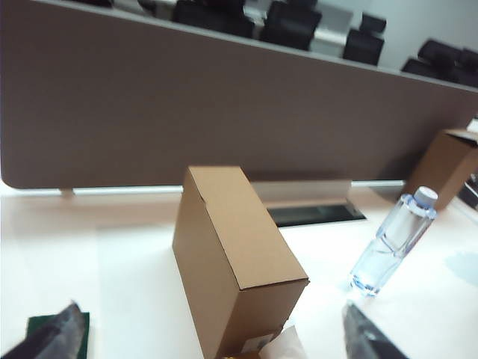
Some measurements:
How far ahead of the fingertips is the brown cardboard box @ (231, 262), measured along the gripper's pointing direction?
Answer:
9 in more.
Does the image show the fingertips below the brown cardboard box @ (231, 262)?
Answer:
Yes.
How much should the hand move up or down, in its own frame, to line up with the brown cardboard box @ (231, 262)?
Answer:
Shift 7 in down.
